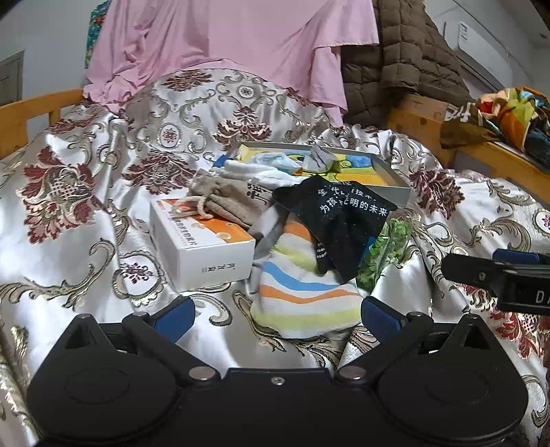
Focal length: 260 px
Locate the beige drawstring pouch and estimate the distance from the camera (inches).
(227,200), 10 inches

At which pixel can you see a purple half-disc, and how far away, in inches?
I can't see the purple half-disc here.

